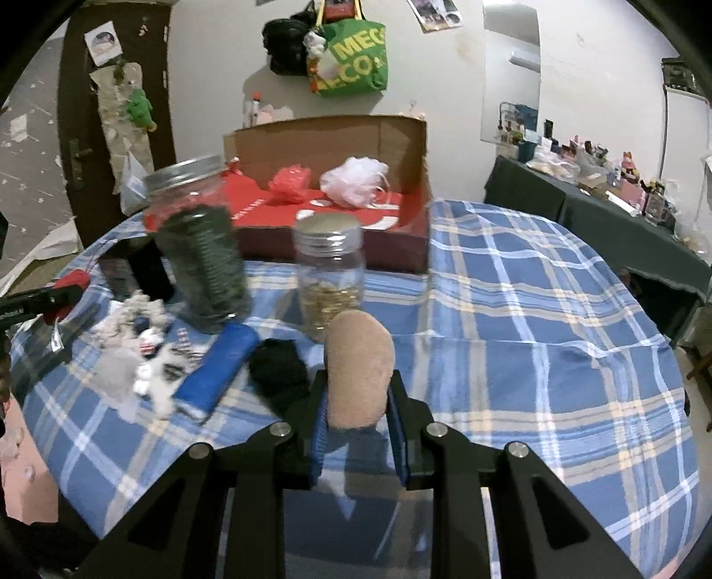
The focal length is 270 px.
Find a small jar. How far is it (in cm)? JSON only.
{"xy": [327, 240], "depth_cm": 14.3}
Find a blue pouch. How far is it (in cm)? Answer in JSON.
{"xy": [201, 390], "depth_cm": 13.2}
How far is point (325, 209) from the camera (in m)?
0.378
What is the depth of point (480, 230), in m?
0.319
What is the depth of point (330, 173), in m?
0.377
